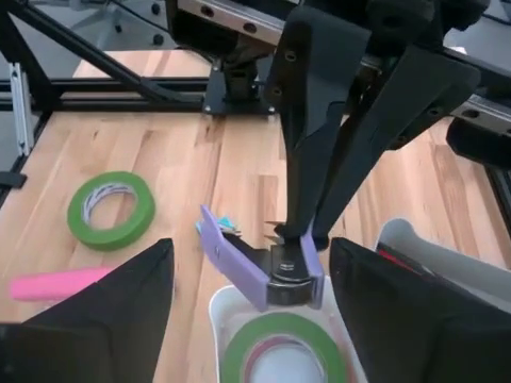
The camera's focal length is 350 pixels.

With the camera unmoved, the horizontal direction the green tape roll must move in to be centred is right.
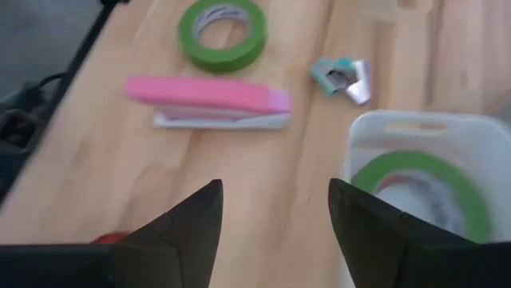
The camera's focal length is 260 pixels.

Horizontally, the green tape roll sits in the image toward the right.
